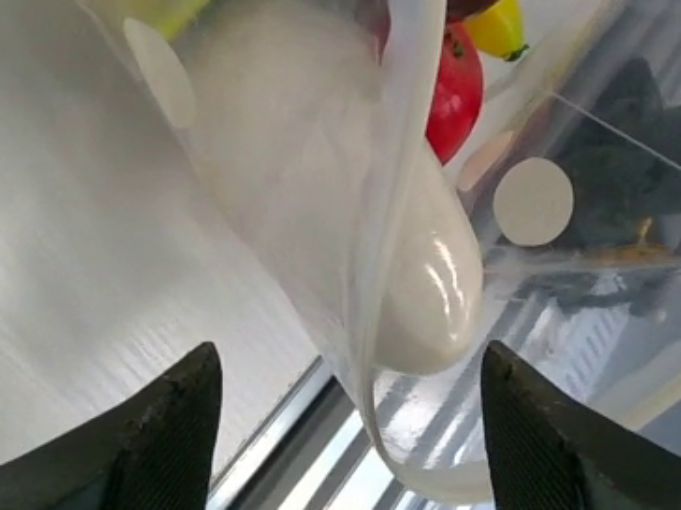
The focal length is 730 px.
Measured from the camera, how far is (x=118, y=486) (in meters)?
0.09

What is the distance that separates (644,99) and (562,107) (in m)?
0.05

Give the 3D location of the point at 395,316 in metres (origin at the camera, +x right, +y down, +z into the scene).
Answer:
(0.012, 0.014, 0.162)

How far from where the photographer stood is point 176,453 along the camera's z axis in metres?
0.11

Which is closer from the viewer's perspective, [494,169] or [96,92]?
[96,92]

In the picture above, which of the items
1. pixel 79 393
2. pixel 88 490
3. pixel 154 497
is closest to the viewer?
pixel 88 490

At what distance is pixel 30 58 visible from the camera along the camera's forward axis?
0.753 ft

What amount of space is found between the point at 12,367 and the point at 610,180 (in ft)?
1.12

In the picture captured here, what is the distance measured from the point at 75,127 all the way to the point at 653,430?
1.334ft

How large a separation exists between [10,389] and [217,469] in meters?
0.08

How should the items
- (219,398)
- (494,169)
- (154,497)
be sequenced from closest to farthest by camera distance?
1. (154,497)
2. (219,398)
3. (494,169)

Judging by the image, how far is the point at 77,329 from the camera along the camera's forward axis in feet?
0.76

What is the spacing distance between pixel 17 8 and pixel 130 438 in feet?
0.59

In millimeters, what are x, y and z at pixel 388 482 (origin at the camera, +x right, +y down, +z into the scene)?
(21, 99, 313)

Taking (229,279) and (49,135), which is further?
(229,279)

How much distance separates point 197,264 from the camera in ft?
0.86

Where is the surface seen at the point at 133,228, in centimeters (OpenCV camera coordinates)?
(-6.9, -0.9, 24.7)

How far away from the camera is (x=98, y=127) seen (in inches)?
9.54

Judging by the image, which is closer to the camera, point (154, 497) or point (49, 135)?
point (154, 497)

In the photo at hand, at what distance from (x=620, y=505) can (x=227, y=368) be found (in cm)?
20.8

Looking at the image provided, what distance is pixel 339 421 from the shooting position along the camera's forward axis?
0.30m

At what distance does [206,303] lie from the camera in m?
0.26

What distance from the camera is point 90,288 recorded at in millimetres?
236
